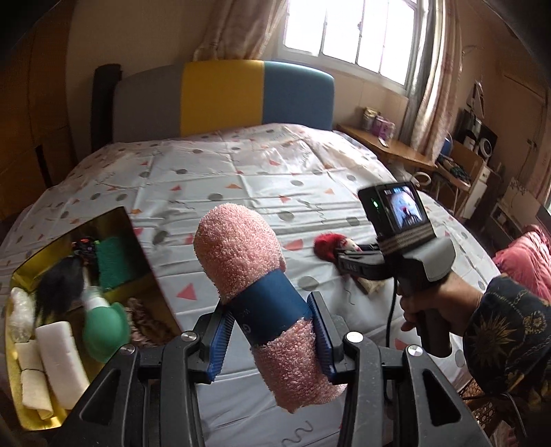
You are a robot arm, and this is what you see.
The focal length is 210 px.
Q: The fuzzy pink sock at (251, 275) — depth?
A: Approximately 9.6 centimeters.
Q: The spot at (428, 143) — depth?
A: Approximately 116.2 centimeters.
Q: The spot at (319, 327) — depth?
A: Approximately 8.6 centimeters.
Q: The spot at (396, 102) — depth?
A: Approximately 115.7 centimeters.
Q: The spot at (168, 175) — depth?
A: Approximately 47.2 centimeters.
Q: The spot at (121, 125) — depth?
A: Approximately 71.3 centimeters.
